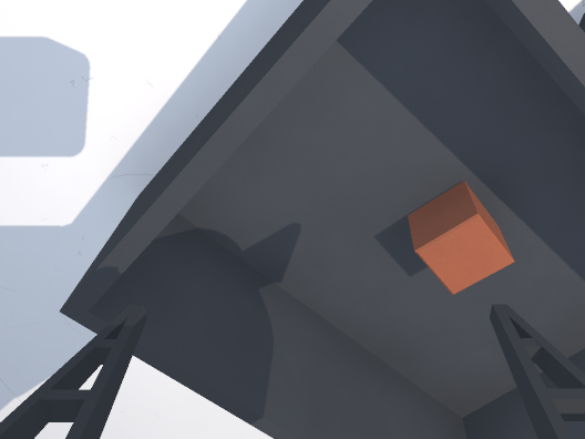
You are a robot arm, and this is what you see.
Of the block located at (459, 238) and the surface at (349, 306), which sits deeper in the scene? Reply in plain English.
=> The surface at (349, 306), it's more distant.
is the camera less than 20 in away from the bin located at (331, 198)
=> yep
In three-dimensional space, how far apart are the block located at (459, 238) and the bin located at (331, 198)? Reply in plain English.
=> About 2.6 in, straight-line.
